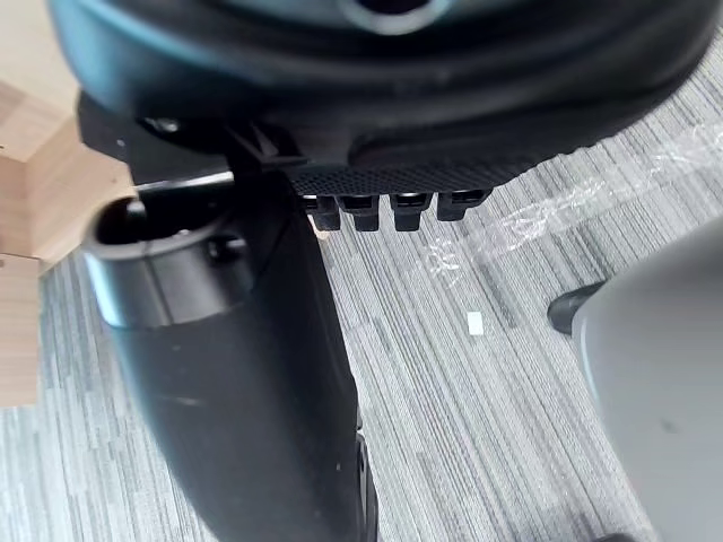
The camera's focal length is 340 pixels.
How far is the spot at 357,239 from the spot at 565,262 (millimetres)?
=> Estimated: 374 millimetres.
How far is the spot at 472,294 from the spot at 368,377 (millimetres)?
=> Estimated: 249 millimetres.
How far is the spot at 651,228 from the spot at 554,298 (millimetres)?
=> Estimated: 168 millimetres.
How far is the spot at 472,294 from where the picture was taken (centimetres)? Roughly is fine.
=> 60 centimetres, roughly.
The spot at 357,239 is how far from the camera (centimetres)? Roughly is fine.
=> The spot at 357,239 sits about 70 centimetres away.
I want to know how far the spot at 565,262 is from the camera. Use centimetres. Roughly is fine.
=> Looks like 55 centimetres.
